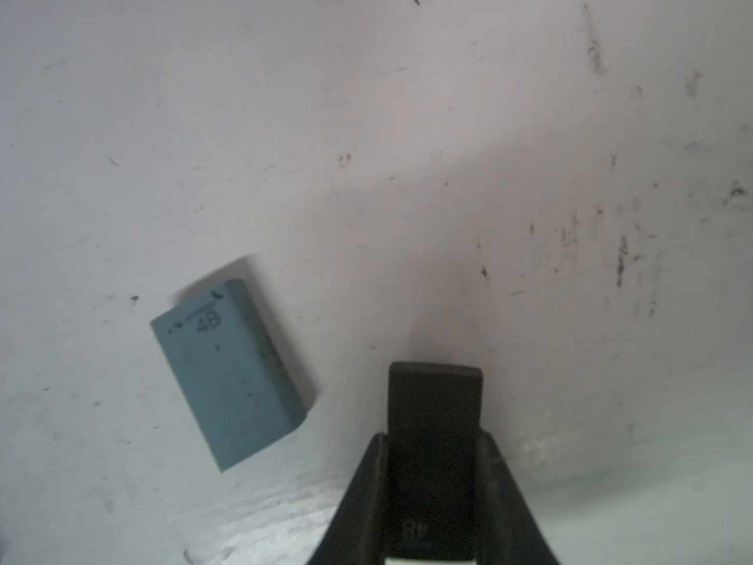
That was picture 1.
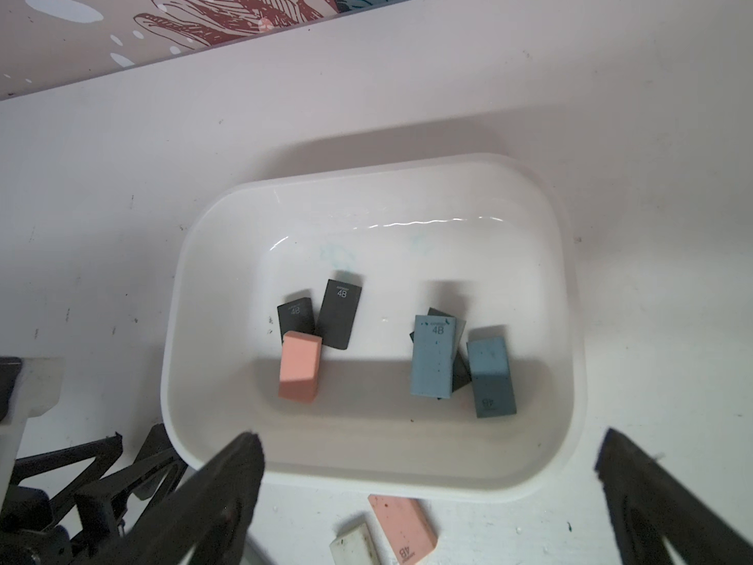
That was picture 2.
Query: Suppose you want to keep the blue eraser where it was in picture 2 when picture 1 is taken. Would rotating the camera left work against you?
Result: no
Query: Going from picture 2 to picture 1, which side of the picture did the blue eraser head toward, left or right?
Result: left
